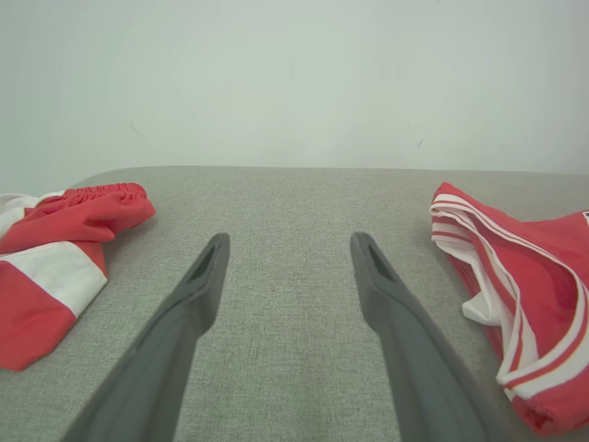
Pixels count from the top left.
Weighing point (27, 199) against point (49, 178) for camera distance, the nearer is point (27, 199).
Weighing point (586, 166) against point (12, 385) for camera distance, the nearer is point (12, 385).
Weighing point (469, 302) against point (360, 385) for camera distance, the nearer is point (360, 385).
